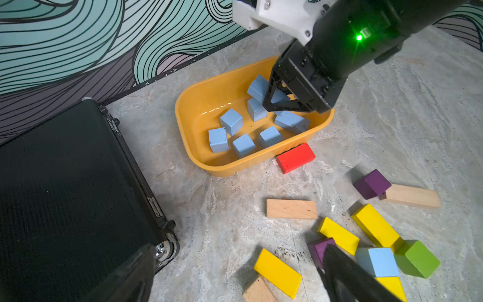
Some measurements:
Tell me the horizontal and vertical moves to align the end effector with the yellow bowl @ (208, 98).
A) left 5.8 centimetres, then down 3.0 centimetres
B) right 5.8 centimetres, then down 3.0 centimetres
C) left 5.8 centimetres, then up 3.0 centimetres
D) right 5.8 centimetres, then up 3.0 centimetres
C

What is the lateral distance, with direction, from the gripper tips to the green cube @ (416, 261)?
A) right 22.4 centimetres
B) left 22.4 centimetres
A

How far are you from the yellow brick @ (270, 266)? Measure from the fingertips.
A) 34.7 centimetres
B) 17.0 centimetres
C) 70.8 centimetres
B

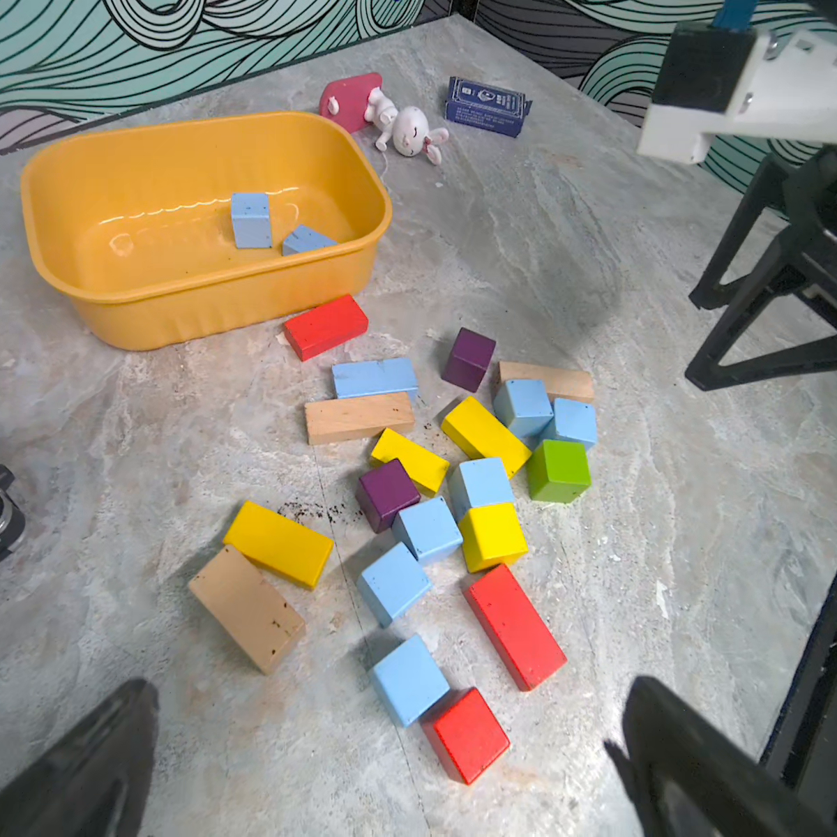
Tell me the horizontal and vertical moves to align the end effector with the blue brick @ (252, 222).
A) right 11.3 centimetres, then down 5.4 centimetres
B) left 11.3 centimetres, then down 5.4 centimetres
C) right 11.3 centimetres, then up 5.4 centimetres
D) left 11.3 centimetres, then up 5.4 centimetres
D

What is the lateral distance, with direction, from the gripper tips to the yellow tub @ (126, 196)?
A) left 21.8 centimetres
B) right 21.8 centimetres
A

How far are you from the blue cube @ (409, 681)? Measure from the fingertips.
A) 27.1 centimetres
B) 15.9 centimetres
B

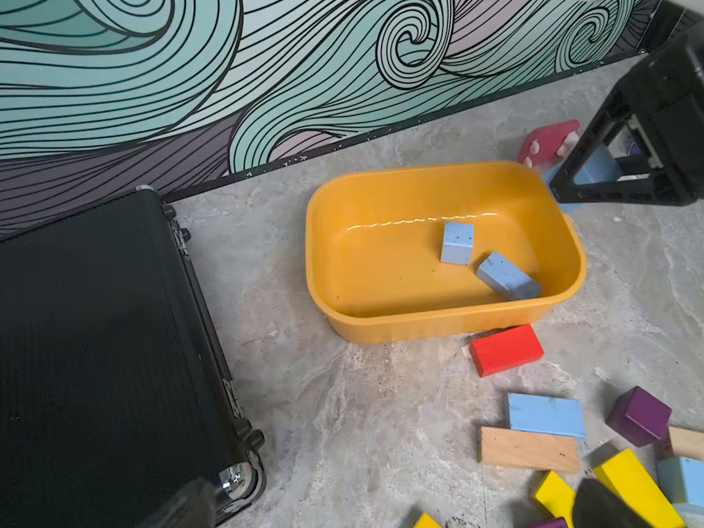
What is the lateral distance, with direction, from the gripper tips to the tan plank @ (512, 448)?
A) left 9.4 centimetres
B) right 9.4 centimetres
B

How far are you from the blue brick @ (544, 415)? Measure from the fingertips.
A) 24.3 centimetres
B) 37.4 centimetres
C) 15.8 centimetres
D) 10.3 centimetres
A

